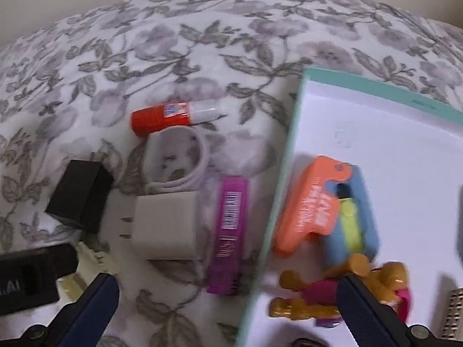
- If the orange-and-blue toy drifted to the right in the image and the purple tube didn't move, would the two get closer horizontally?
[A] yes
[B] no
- B
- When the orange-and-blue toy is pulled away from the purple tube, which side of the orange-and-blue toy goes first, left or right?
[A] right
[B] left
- A
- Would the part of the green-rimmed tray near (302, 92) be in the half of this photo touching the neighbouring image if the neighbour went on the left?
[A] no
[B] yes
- A
